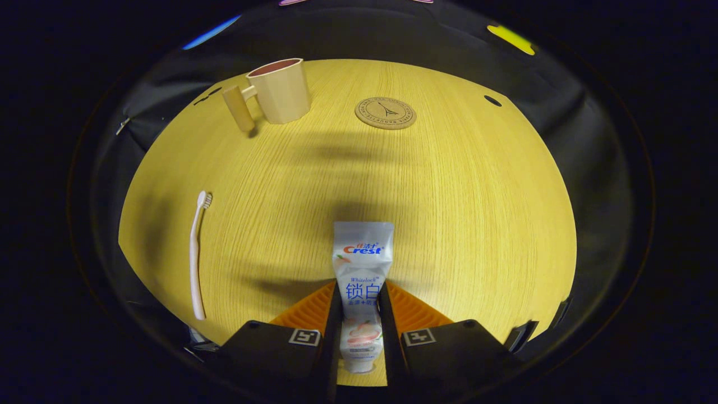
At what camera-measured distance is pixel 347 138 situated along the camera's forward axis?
20.6 cm

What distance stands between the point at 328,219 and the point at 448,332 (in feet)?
0.45

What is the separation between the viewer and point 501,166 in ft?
0.67

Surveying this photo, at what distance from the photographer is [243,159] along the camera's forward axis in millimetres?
191

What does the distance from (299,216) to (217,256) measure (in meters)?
0.11

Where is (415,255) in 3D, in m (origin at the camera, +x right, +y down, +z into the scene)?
(0.050, 0.049, 0.150)

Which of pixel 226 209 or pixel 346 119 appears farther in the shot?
pixel 346 119

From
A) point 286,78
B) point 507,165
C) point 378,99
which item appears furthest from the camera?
point 378,99

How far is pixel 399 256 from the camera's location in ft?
0.49

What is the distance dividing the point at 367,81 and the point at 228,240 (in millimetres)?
396

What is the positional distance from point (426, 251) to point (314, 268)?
3.95 inches

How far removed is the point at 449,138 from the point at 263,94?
10.35 inches

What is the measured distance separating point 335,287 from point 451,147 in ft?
0.76

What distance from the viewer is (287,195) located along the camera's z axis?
0.17 metres

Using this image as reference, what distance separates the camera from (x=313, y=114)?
0.750ft

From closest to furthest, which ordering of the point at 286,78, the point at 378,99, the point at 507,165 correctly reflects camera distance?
1. the point at 286,78
2. the point at 507,165
3. the point at 378,99

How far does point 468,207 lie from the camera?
0.567 feet

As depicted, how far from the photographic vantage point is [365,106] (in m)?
0.24

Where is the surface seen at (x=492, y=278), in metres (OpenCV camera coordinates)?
(0.141, 0.085, 0.139)

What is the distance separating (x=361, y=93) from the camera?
0.26m

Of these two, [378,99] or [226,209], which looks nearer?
[226,209]

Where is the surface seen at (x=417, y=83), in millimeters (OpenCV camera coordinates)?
(130, -312, 297)

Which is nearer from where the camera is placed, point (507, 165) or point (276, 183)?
point (276, 183)
